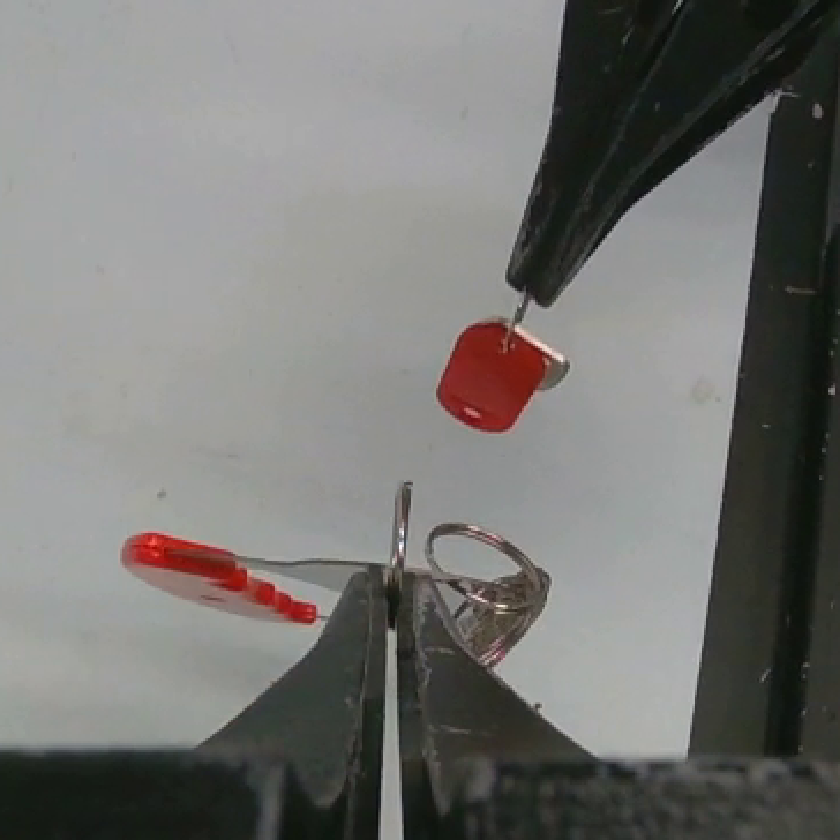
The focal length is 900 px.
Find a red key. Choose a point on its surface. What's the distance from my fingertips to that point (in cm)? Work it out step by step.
Where the fingertips would meet: at (391, 594), depth ≈ 14.9 cm
Red key: at (495, 375), depth ≈ 21.4 cm
Ahead = object depth - fingertip depth = 21.4 - 14.9 = 6.5 cm
Right of the fingertips ≈ 2.4 cm
Down from the fingertips ≈ -4.4 cm
Total distance = √(ahead² + right² + down²) = √(6.5² + 2.4² + (-4.4)²) = 8.2 cm
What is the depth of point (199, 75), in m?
0.513
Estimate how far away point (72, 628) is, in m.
0.391
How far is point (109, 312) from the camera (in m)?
0.454
